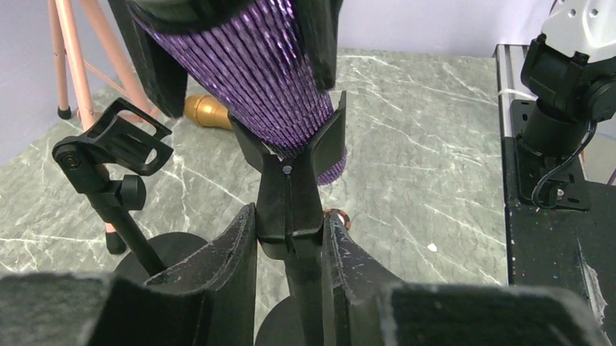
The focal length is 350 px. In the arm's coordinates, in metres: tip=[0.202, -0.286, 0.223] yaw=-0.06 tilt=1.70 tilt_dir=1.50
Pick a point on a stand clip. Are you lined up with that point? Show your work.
Stand clip: at (291, 182)
Going straight down, the gripper lands at: (294, 217)
Gap right in the picture ~ 0.000 m
Gap up in the picture ~ 0.008 m
Picture right, in the arm's axes = (cos(yaw), sin(yaw)) = (cos(-0.06), sin(-0.06)) = (0.998, -0.060)
Picture up, in the arm's axes = (-sin(yaw), cos(yaw)) = (0.060, 0.998)
Move = gap right * picture right + gap up * picture up = 0.000 * (0.998, -0.060) + 0.008 * (0.060, 0.998) = (0.000, 0.008) m
Target = tip + move = (0.202, -0.286) + (0.000, 0.008) = (0.202, -0.278) m
Length of the move = sqrt(0.000**2 + 0.008**2) = 0.008 m
Lined up (within 0.02 m)? 0.008 < 0.02, so yes
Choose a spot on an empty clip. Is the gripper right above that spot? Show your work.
Empty clip: at (113, 154)
Going straight down, the gripper lands at: (294, 217)
Gap right in the picture ~ -0.131 m
Gap up in the picture ~ 0.083 m
Picture right, in the arm's axes = (cos(yaw), sin(yaw)) = (cos(-0.06), sin(-0.06)) = (0.998, -0.060)
Picture up, in the arm's axes = (-sin(yaw), cos(yaw)) = (0.060, 0.998)
Move = gap right * picture right + gap up * picture up = -0.131 * (0.998, -0.060) + 0.083 * (0.060, 0.998) = (-0.126, 0.091) m
Target = tip + move = (0.202, -0.286) + (-0.126, 0.091) = (0.076, -0.195) m
Length of the move = sqrt((-0.126)**2 + 0.091**2) = 0.155 m
Lined up (within 0.02 m)? 0.155 >= 0.02, so no
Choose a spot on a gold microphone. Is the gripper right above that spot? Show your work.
Gold microphone: at (210, 114)
Going straight down, the gripper lands at: (294, 217)
Gap right in the picture ~ -0.166 m
Gap up in the picture ~ 0.343 m
Picture right, in the arm's axes = (cos(yaw), sin(yaw)) = (cos(-0.06), sin(-0.06)) = (0.998, -0.060)
Picture up, in the arm's axes = (-sin(yaw), cos(yaw)) = (0.060, 0.998)
Move = gap right * picture right + gap up * picture up = -0.166 * (0.998, -0.060) + 0.343 * (0.060, 0.998) = (-0.145, 0.352) m
Target = tip + move = (0.202, -0.286) + (-0.145, 0.352) = (0.057, 0.066) m
Length of the move = sqrt((-0.145)**2 + 0.352**2) = 0.381 m
Lined up (within 0.02 m)? 0.381 >= 0.02, so no
